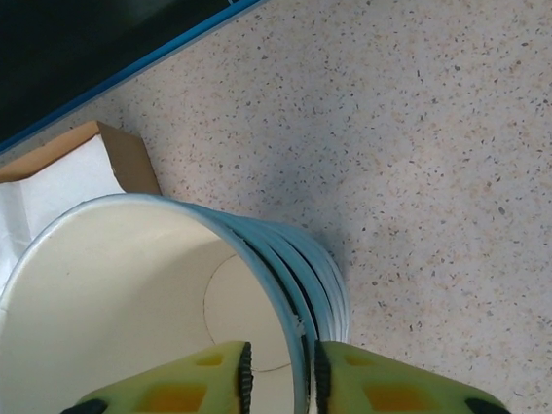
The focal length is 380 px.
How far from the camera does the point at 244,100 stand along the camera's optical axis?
0.315m

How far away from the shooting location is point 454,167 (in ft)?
0.876

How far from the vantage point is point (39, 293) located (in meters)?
0.106

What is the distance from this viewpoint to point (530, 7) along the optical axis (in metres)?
0.263

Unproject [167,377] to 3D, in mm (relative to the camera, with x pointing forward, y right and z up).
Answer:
(70, -20, -32)

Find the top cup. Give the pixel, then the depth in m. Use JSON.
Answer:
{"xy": [139, 301], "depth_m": 0.142}

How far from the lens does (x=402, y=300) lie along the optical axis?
0.268 m

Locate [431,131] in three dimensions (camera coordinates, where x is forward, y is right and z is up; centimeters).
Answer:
(27.3, 11.2, 5.4)

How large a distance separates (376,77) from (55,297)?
25.7cm

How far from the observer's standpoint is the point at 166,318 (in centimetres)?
15.8

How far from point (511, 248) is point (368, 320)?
0.108m

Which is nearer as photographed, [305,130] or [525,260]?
[525,260]

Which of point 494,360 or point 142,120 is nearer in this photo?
point 494,360

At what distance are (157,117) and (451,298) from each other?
27.7 centimetres

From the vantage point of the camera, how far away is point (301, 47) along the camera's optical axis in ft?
1.002

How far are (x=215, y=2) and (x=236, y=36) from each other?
0.126ft

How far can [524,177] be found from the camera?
254mm

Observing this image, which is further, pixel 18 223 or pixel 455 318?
pixel 18 223
